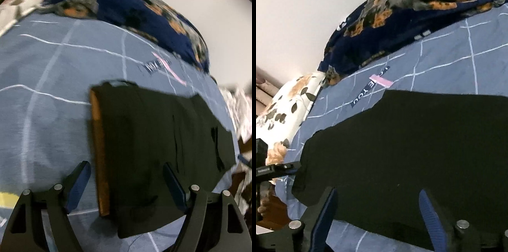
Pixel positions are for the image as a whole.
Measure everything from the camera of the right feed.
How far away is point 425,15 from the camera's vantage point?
0.353 meters

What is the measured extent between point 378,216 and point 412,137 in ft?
0.365

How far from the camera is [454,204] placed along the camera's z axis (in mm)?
144

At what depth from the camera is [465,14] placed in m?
0.326

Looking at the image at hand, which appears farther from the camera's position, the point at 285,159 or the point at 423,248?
the point at 285,159

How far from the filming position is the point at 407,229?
0.517 ft

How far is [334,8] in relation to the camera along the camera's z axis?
55.7cm

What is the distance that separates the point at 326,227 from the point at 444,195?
12.2 centimetres

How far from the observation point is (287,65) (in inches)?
34.80

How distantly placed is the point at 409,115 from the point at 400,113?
0.018m

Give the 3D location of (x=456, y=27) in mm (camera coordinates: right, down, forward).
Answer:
(175, -238, 332)

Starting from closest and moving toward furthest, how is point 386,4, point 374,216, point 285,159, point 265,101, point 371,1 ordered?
1. point 374,216
2. point 386,4
3. point 371,1
4. point 285,159
5. point 265,101

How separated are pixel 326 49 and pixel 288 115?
346 mm

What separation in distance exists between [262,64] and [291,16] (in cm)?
48.6

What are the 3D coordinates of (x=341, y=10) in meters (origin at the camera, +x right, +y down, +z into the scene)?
(-0.153, -0.468, 0.564)

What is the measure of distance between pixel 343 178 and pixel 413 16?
0.404 metres

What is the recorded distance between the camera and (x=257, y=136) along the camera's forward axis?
0.689m

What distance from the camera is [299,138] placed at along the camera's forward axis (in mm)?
597

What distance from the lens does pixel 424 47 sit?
0.368 metres

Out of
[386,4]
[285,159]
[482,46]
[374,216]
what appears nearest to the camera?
[374,216]

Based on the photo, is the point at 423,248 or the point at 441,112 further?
the point at 441,112

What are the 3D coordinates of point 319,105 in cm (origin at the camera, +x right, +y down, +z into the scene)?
(-23.6, -8.4, 62.8)

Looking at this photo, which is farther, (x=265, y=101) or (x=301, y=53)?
(x=265, y=101)
